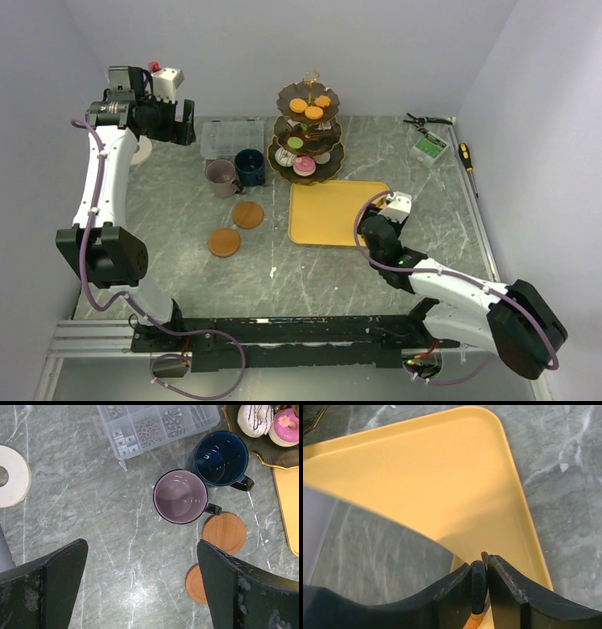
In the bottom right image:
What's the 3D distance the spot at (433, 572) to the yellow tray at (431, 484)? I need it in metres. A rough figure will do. 0.08
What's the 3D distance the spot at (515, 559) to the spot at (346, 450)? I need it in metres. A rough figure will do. 0.21
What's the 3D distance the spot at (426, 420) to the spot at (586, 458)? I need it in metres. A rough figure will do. 0.16
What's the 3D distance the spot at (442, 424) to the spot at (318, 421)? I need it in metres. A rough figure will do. 0.15
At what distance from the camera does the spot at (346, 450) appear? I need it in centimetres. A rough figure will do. 29
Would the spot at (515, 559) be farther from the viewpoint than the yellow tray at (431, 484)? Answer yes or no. No
